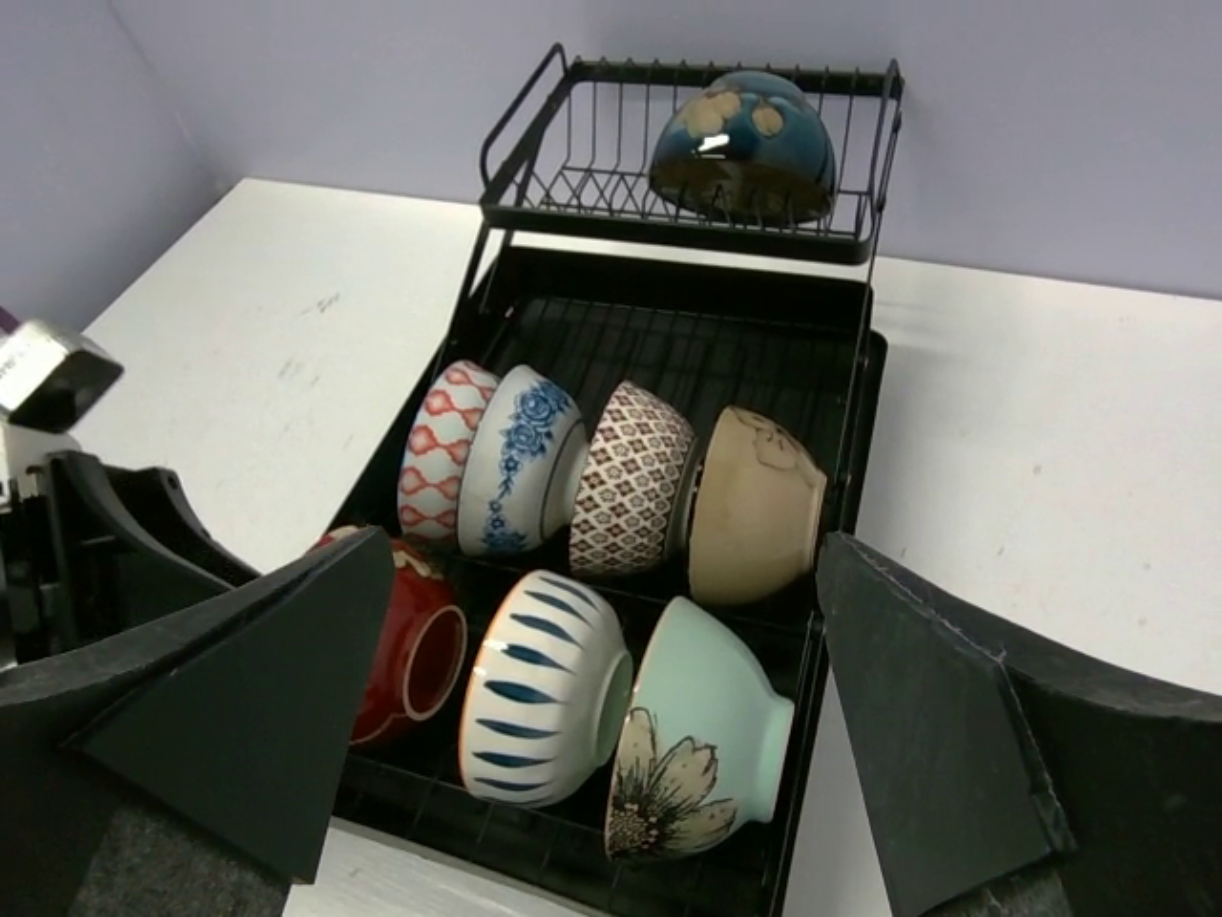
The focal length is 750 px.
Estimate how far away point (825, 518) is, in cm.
40.3
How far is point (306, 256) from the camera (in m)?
0.784
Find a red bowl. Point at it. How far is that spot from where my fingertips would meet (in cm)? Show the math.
Where the fingertips would meet: at (599, 547), depth ≈ 14.9 cm
Red bowl: at (422, 644), depth ≈ 36.9 cm
Forward = object depth - fingertip depth = 36.9 - 14.9 = 22.0 cm
Right of the fingertips ≈ -9.5 cm
Down from the fingertips ≈ 7.5 cm
Straight-line distance = sqrt(forward^2 + right^2 + down^2) = sqrt(22.0^2 + (-9.5)^2 + 7.5^2) = 25.1 cm
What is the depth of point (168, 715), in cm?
7.9
